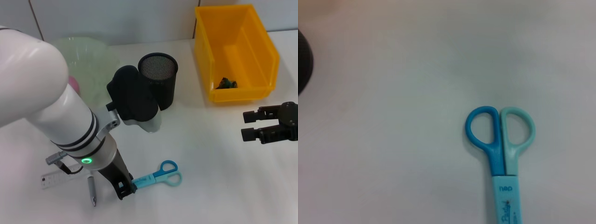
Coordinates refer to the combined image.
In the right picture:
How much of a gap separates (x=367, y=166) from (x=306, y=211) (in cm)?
5.0

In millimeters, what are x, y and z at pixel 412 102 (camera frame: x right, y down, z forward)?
(-24, -8, 219)

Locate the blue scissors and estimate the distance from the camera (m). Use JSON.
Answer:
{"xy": [500, 140], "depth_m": 0.211}

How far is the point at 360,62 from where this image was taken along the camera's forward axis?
0.226 meters

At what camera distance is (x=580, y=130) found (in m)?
0.219

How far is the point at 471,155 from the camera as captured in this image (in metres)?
0.210

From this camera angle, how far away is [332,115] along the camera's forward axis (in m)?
0.214

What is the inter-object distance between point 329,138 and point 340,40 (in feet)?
0.261

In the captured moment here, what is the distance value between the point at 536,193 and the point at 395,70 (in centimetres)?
14.2

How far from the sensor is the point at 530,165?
21.1 cm

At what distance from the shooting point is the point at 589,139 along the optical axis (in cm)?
21.8

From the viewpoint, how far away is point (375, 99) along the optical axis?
0.219 m

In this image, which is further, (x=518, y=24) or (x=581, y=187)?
(x=518, y=24)

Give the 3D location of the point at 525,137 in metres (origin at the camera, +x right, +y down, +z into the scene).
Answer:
(0.062, 0.018, 0.216)

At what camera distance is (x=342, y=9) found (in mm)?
238

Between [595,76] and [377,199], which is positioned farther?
[595,76]

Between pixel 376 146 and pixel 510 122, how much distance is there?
10.3cm
